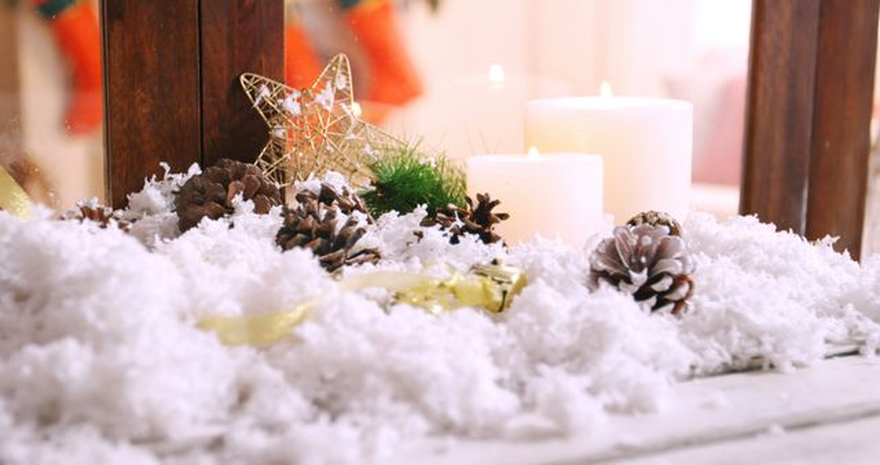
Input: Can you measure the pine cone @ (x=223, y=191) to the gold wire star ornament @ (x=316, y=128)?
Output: Around 10.6 centimetres, point to point.
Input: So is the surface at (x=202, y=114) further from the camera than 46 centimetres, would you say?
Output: yep
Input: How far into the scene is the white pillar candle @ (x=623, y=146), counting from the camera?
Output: That's 90.0 centimetres.
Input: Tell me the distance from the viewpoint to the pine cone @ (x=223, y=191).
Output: Looks like 82.5 centimetres.
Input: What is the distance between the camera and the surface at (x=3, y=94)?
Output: Its depth is about 86.0 centimetres.
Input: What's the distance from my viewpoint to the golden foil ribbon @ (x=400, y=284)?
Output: 70.9 centimetres.
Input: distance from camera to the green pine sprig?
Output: 88.5 centimetres, roughly.
